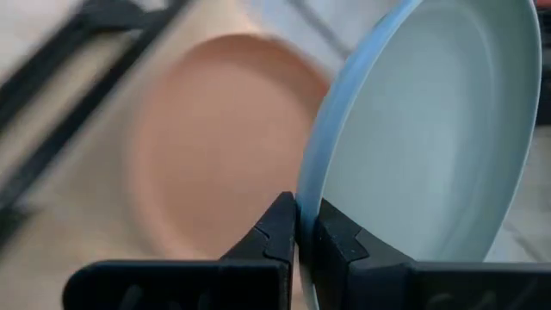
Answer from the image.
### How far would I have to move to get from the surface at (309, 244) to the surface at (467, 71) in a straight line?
Around 15.2 cm

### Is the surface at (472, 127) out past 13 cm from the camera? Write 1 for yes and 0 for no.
1

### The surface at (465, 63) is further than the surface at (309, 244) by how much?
Around 7.4 cm

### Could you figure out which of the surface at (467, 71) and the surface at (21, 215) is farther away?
The surface at (21, 215)

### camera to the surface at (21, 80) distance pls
Around 25.3 cm

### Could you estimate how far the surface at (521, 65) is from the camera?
Around 17.1 cm

